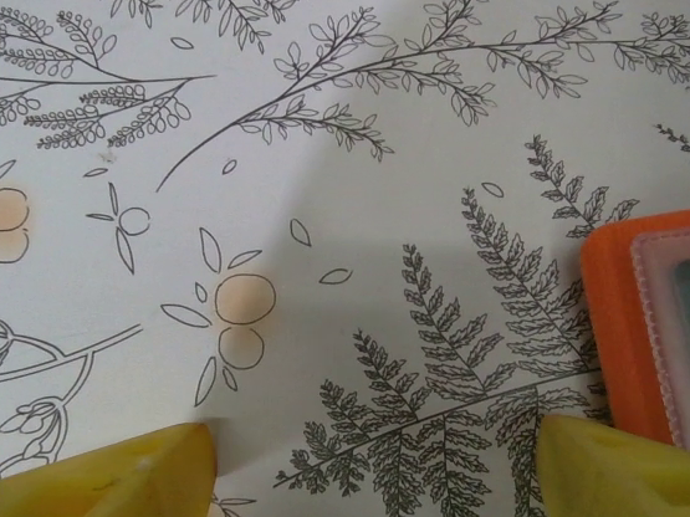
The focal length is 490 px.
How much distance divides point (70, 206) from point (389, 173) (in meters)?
0.071

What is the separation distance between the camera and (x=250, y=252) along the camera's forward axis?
105 mm

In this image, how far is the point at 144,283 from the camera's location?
105 mm

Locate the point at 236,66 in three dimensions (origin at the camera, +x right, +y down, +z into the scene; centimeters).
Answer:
(-2.5, -4.5, 11.4)

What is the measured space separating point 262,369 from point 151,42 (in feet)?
0.267

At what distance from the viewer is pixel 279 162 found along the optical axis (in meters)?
0.109

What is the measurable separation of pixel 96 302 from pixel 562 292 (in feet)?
0.323

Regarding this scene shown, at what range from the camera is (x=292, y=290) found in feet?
0.337

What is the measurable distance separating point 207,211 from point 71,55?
5.3 cm

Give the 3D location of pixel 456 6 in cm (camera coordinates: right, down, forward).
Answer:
(2.7, -6.0, 11.5)

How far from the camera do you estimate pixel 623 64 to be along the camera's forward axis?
0.109 m

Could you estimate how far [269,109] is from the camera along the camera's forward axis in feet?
0.367

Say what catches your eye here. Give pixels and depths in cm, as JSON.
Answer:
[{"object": "tablecloth", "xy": [338, 117], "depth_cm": 11.0}]

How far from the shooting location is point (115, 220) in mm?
108

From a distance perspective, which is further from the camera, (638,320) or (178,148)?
(178,148)

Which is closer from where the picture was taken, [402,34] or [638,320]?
[638,320]

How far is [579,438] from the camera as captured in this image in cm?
7.8
